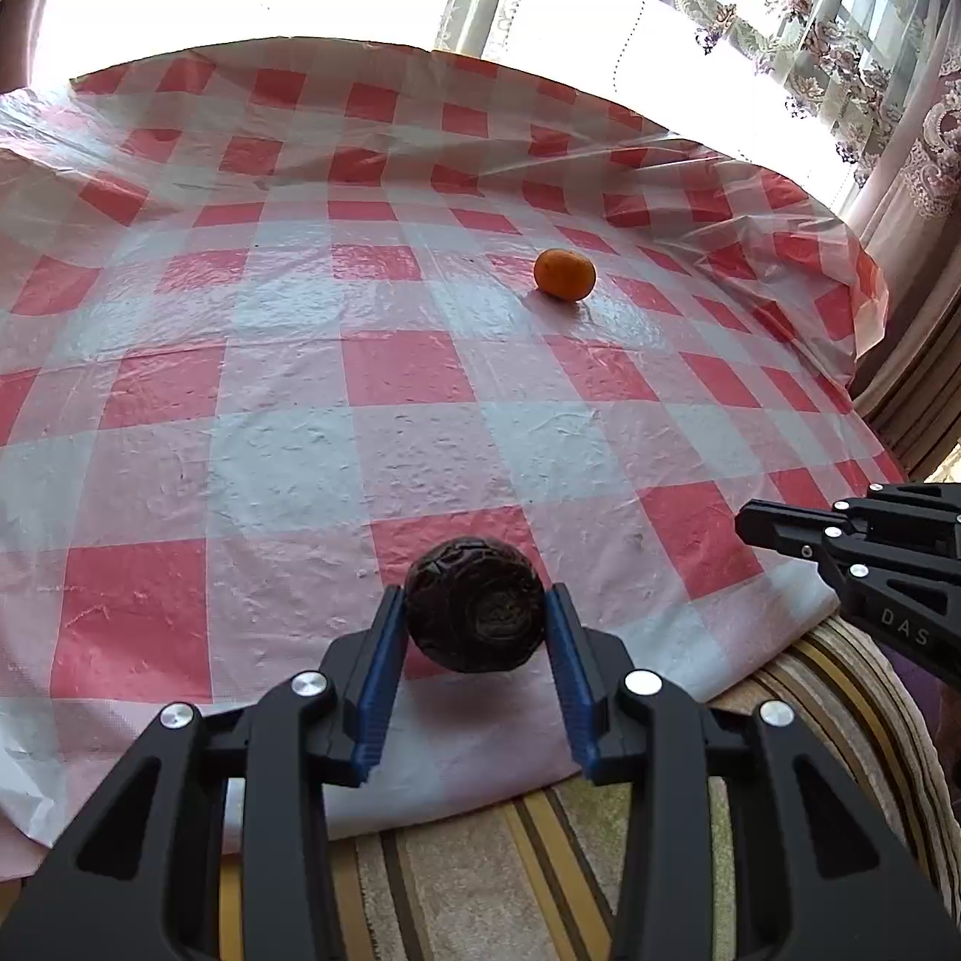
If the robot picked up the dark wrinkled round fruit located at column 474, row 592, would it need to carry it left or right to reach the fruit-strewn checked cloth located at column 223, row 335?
left
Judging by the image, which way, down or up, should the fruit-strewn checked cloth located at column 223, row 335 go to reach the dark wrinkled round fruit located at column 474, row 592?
down
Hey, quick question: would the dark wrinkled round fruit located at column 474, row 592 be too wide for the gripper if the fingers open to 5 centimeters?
no
